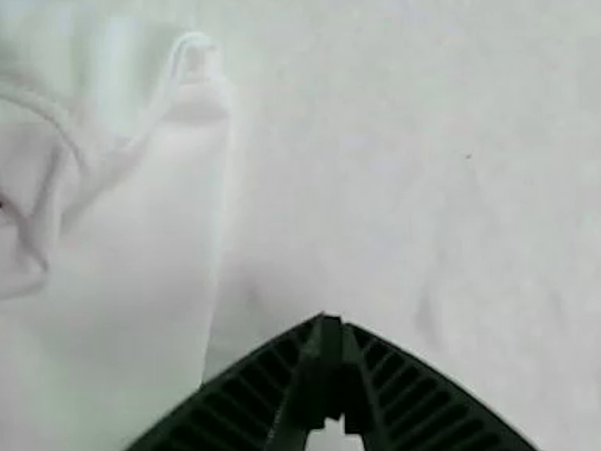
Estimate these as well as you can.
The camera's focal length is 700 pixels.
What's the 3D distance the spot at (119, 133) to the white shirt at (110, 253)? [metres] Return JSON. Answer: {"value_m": 0.025}
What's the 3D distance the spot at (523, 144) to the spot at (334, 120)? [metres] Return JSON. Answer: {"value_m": 0.044}
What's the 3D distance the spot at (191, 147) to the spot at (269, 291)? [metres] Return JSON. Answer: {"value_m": 0.037}
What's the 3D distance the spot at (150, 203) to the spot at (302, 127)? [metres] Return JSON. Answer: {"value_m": 0.038}
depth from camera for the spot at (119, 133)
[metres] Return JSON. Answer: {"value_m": 0.153}
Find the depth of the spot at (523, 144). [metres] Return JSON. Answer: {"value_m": 0.157}
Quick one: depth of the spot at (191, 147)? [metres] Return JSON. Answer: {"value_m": 0.163}
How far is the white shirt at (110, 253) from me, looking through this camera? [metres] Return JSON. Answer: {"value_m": 0.155}
